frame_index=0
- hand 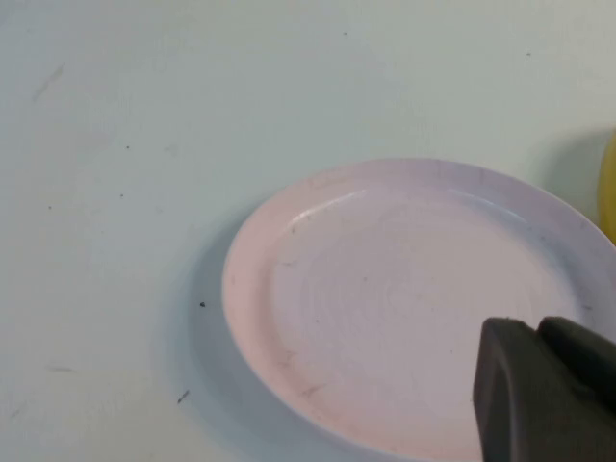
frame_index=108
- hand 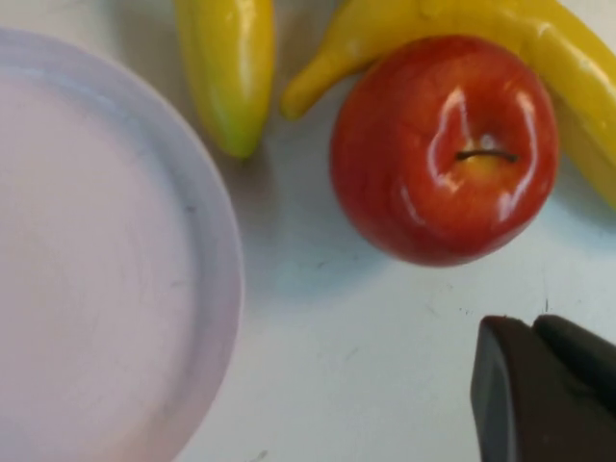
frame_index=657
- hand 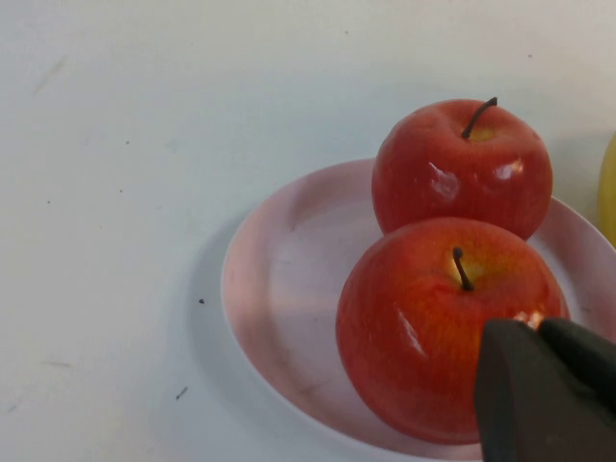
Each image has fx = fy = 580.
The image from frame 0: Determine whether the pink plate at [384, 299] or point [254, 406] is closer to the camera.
point [254, 406]

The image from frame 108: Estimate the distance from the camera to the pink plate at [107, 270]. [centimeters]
23.5

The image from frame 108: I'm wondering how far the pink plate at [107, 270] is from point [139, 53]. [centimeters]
8.7

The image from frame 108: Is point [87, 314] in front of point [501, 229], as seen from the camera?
no

